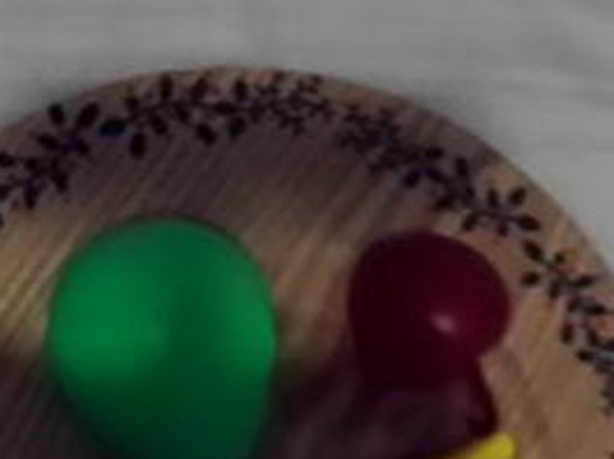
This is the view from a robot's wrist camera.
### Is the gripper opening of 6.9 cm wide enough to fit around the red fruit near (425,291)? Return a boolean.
true

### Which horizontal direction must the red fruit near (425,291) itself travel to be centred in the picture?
left

